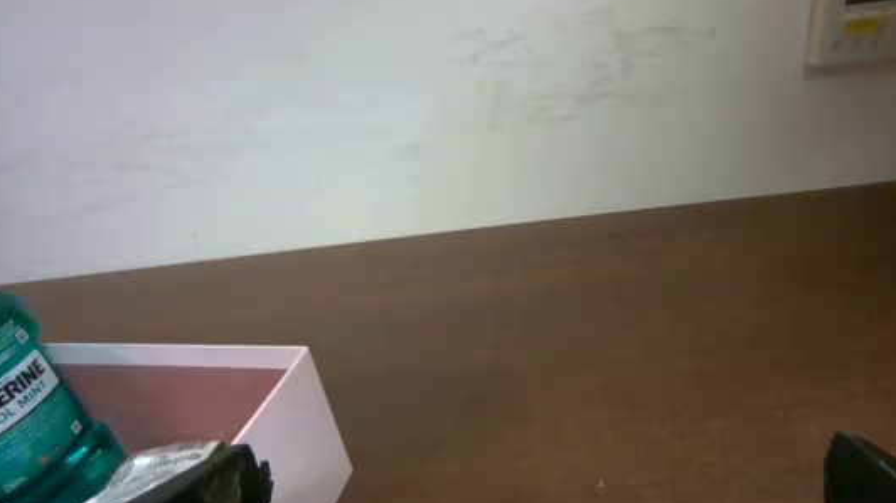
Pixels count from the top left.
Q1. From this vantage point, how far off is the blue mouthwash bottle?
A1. Approx. 30 cm

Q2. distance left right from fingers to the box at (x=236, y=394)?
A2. Left: 16 cm

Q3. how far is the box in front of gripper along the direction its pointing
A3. Approx. 18 cm

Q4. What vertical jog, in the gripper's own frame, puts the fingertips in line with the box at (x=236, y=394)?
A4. Down: 12 cm

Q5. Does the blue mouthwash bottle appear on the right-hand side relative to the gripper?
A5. No

